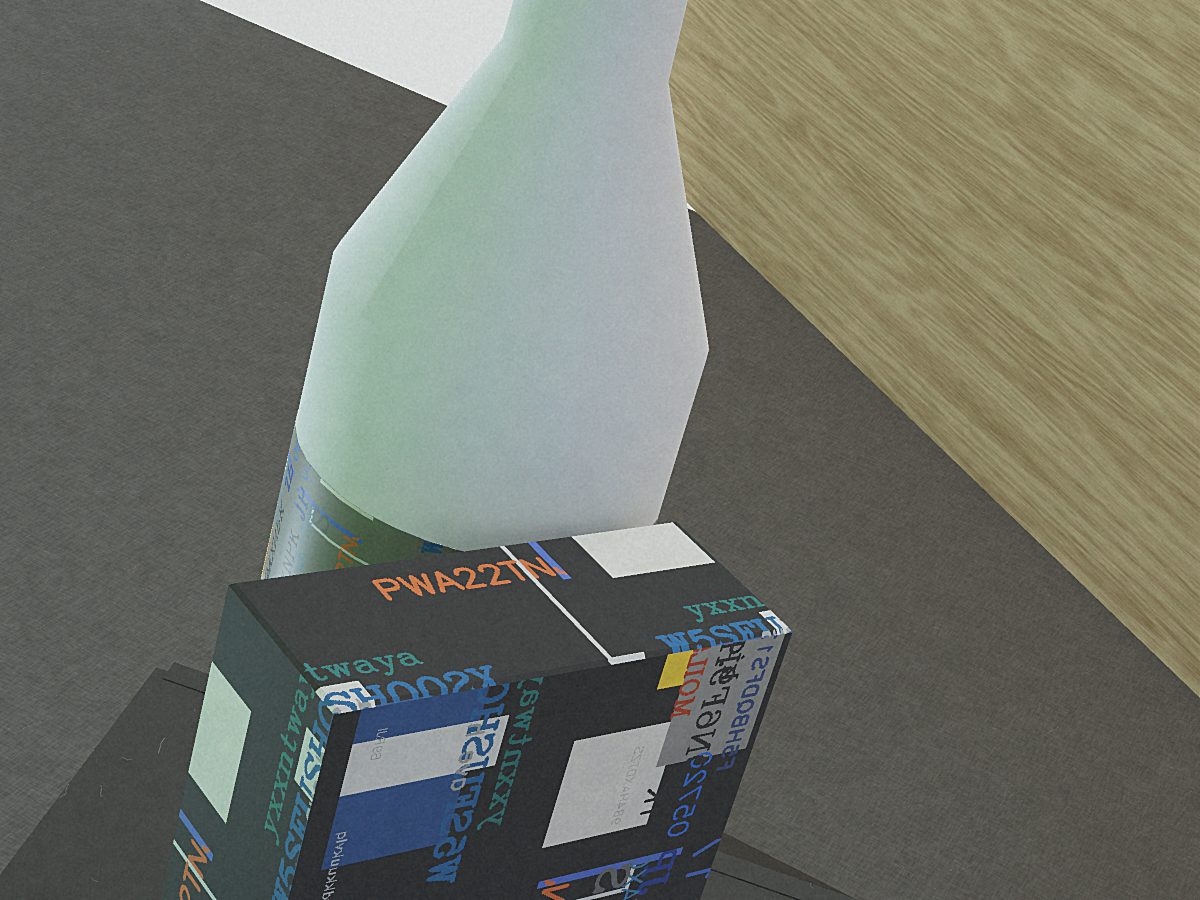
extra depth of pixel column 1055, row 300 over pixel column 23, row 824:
1.3 meters
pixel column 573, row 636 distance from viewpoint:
0.4 meters
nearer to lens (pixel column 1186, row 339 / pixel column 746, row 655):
pixel column 746, row 655
